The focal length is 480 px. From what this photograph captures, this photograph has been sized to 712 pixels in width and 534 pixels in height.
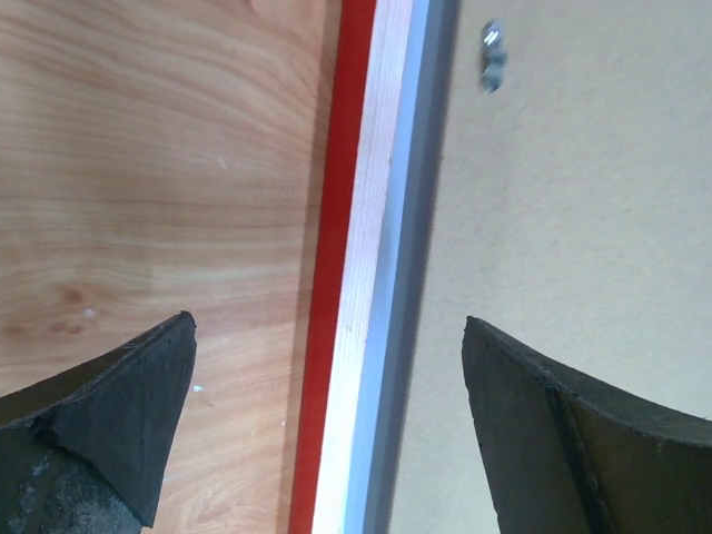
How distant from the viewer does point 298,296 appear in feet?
0.645

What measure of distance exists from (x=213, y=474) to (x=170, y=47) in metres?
0.163

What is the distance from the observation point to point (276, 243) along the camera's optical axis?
0.183 metres

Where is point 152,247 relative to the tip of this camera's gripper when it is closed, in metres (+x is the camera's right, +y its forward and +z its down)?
(-0.058, 0.008, -0.025)

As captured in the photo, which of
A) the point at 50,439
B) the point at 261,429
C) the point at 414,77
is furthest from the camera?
the point at 261,429

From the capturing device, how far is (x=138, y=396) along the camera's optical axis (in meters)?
0.103

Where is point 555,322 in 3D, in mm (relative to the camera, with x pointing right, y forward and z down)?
(109, 268, 30)

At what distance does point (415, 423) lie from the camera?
24.1 cm

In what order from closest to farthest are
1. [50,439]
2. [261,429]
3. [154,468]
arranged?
[50,439] < [154,468] < [261,429]

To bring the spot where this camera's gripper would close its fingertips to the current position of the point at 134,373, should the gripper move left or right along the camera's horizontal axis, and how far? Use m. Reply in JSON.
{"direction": "left", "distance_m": 0.039}

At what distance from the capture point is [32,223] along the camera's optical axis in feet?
0.440

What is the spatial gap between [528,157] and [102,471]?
8.31 inches

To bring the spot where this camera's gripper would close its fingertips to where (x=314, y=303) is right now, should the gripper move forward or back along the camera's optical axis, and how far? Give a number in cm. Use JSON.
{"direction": "forward", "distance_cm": 5.1}

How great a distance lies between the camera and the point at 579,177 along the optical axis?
0.252 m

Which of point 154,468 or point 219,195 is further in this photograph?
point 219,195

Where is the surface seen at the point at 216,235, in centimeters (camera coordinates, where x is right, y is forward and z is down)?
(-5.0, 16.8, -1.1)

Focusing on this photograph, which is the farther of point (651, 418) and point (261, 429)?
point (261, 429)

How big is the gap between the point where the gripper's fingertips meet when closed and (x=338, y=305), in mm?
41

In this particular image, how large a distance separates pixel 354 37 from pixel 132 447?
5.68 inches

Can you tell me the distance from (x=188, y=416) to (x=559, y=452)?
0.464 ft

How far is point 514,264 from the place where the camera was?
24.2 centimetres

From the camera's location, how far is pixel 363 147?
17.3 cm

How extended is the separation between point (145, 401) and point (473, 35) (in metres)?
0.176

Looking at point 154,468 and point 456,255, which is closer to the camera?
point 154,468

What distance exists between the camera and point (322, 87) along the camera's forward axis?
17.5 cm

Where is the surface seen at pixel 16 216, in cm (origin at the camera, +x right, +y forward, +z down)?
(-9.7, 13.1, -1.4)

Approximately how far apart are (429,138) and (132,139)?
113 mm
